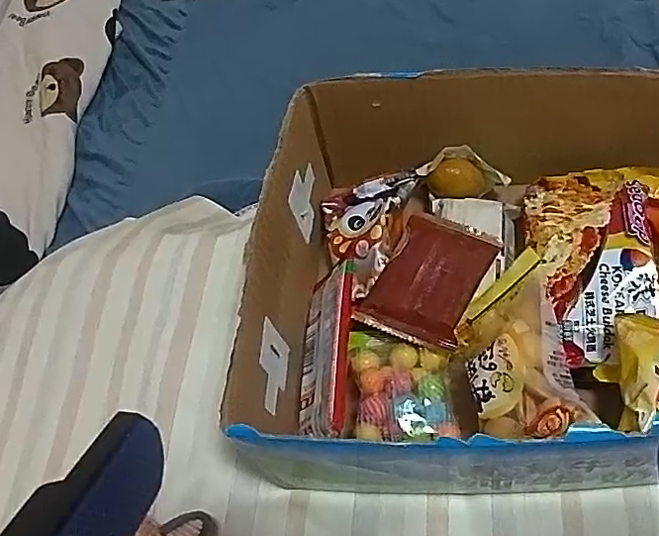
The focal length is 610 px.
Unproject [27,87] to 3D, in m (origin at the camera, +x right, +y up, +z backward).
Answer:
(-0.619, 0.349, -1.087)

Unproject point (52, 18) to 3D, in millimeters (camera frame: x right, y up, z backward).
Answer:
(-619, 528, -1158)

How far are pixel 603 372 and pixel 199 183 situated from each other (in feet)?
2.61

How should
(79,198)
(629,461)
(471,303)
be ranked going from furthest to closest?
(79,198) > (471,303) > (629,461)

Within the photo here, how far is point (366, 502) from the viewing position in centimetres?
35.2

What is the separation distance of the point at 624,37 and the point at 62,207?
1.17 m

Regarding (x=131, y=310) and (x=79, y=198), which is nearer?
(x=131, y=310)

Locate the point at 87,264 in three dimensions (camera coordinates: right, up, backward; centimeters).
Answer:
(-20.2, 0.2, -48.2)

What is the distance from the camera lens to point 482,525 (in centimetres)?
32.9

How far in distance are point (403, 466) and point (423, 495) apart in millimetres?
73

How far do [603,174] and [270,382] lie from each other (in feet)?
0.92

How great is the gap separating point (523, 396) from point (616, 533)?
108mm

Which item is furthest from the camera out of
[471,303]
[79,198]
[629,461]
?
[79,198]

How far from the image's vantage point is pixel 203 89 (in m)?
1.16

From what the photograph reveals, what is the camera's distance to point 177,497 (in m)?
0.37

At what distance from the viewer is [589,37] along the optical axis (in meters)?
1.12

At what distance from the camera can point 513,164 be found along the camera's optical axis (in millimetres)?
449

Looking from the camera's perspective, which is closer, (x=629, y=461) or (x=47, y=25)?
(x=629, y=461)

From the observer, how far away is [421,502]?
0.34 meters

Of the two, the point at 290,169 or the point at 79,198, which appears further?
the point at 79,198

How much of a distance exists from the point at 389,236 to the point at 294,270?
0.227 feet

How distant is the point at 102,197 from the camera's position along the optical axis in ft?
3.36

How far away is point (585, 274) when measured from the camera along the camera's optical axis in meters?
0.37
